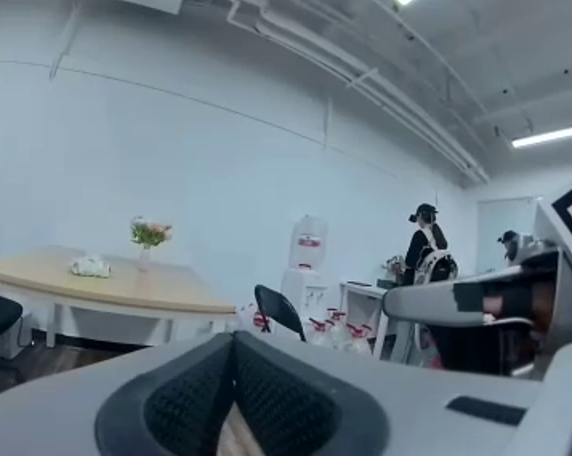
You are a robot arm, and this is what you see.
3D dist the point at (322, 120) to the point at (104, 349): 294cm
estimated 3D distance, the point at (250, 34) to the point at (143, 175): 187cm
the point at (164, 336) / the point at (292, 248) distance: 132cm
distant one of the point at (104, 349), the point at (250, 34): the point at (250, 34)
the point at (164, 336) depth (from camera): 161cm
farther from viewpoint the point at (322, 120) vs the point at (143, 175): the point at (322, 120)
